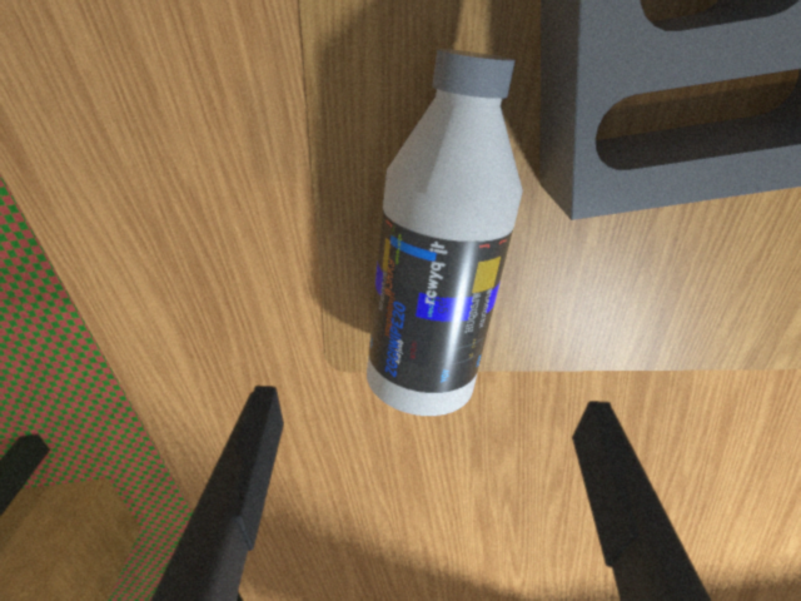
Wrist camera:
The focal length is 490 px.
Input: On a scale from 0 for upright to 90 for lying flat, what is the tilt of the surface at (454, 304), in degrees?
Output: 81
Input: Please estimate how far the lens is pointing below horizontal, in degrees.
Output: 59
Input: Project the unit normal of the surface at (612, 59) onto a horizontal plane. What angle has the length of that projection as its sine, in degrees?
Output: 0
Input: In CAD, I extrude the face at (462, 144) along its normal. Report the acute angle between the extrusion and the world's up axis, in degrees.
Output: 29
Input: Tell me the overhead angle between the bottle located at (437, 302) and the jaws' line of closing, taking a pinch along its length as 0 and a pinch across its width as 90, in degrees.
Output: 86
